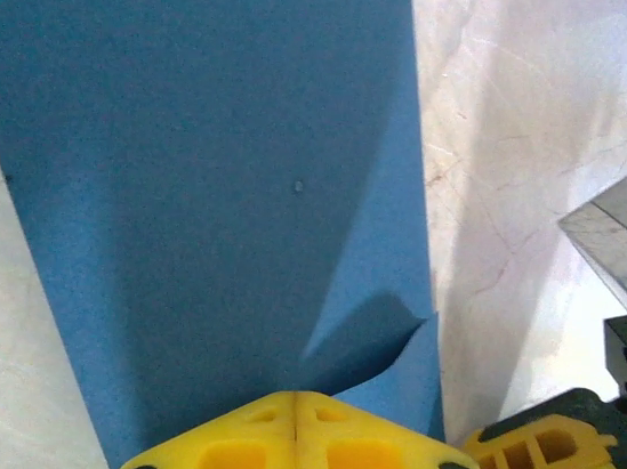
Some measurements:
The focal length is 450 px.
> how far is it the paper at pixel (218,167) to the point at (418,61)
2.9 inches
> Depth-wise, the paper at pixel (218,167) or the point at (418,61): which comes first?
the paper at pixel (218,167)
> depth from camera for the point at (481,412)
6.6 inches
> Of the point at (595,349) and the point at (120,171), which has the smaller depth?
the point at (120,171)
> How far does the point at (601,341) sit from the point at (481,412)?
5.1 inches
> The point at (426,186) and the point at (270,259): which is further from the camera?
the point at (426,186)
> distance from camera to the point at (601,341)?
9.9 inches
